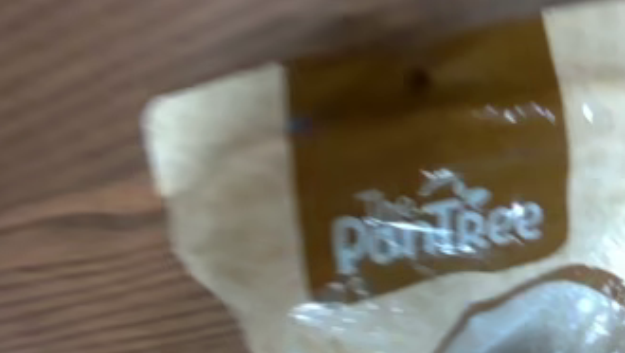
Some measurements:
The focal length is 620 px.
Query: Pixel (118, 48) and pixel (307, 205): which of them is farther from the lens? Reply in plain English.
Result: My answer is pixel (118, 48).
Query: Pixel (423, 183) and pixel (175, 262): which of them is farther from the lens? Reply in plain English.
Result: My answer is pixel (175, 262).
Query: Pixel (595, 147) and pixel (430, 19): which of them is farther from the lens? Reply in plain English.
Result: My answer is pixel (430, 19).
Query: Pixel (309, 274) is how far from the camera? (in cm) Reply in plain English.
Result: I'd estimate 16.1 cm.
Query: Could you work out the distance between pixel (595, 147) and pixel (309, 274)? (in cm) Reply in plain English.
Result: About 8.0 cm, straight-line.
